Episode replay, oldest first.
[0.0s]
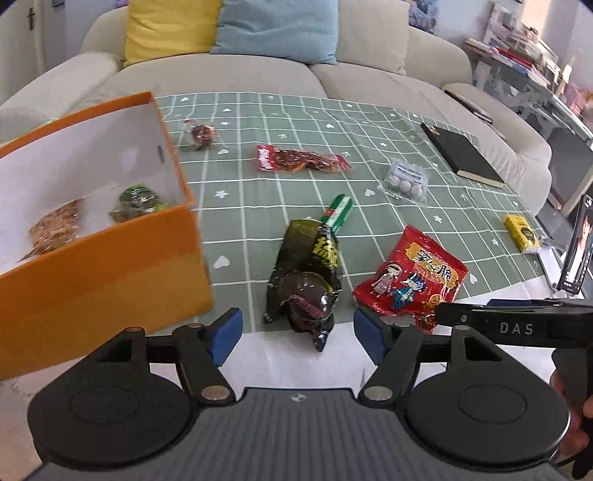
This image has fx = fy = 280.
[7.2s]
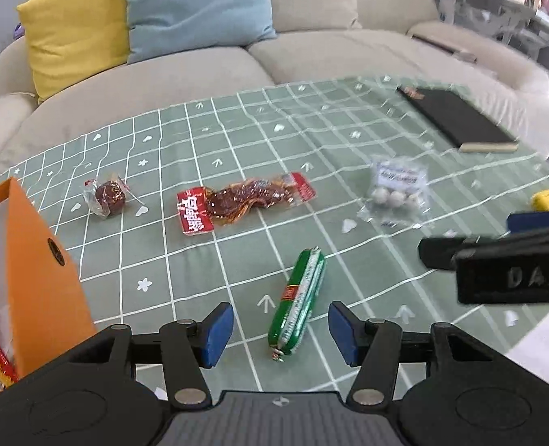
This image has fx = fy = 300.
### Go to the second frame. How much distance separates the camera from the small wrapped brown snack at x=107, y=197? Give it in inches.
11.4

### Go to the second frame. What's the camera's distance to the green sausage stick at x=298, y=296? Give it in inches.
8.1

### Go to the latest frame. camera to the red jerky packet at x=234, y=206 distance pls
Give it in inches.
11.3

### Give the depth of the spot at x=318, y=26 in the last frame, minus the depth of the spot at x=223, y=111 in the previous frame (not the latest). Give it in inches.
15.0

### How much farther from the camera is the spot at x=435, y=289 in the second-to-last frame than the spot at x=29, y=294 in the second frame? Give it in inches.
4.3

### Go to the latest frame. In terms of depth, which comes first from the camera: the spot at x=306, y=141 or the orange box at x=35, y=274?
orange box at x=35, y=274

